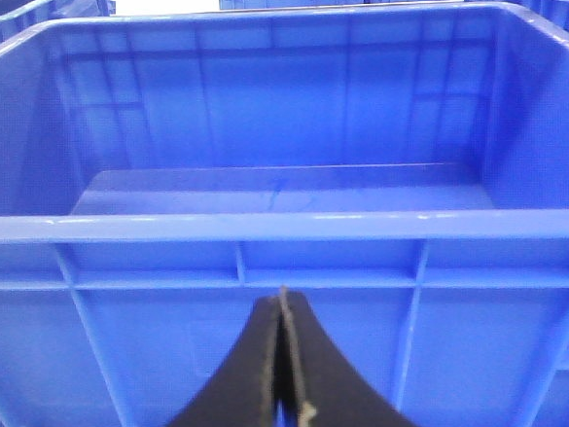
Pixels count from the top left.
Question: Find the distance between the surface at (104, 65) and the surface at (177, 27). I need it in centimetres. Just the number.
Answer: 8.2

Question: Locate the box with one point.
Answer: (274, 226)

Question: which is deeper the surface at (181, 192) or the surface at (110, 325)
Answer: surface at (181, 192)

